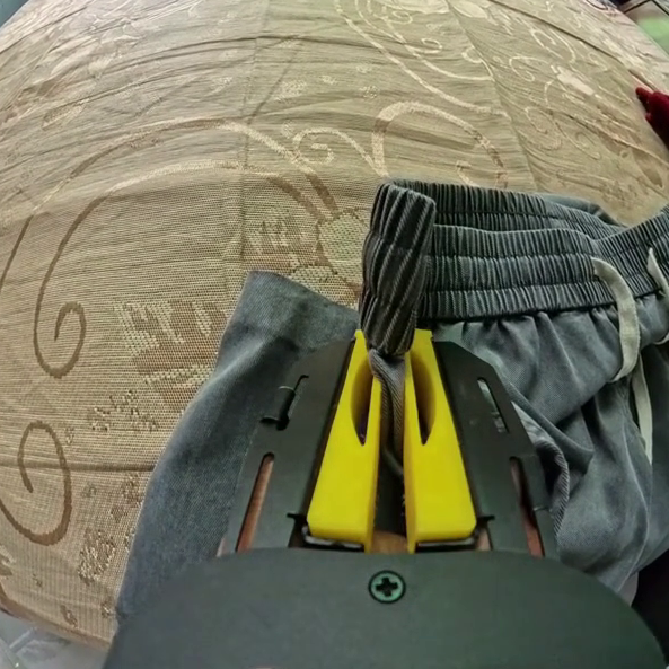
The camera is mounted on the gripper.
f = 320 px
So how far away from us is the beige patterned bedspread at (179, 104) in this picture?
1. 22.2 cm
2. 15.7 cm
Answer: 1
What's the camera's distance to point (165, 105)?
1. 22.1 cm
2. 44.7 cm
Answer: 1
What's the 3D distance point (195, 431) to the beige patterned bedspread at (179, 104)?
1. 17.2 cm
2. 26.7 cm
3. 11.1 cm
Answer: 2
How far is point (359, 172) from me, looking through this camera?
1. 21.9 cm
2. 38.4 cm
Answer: 1
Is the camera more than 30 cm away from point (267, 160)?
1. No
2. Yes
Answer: 1
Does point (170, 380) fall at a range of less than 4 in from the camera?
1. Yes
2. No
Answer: 2
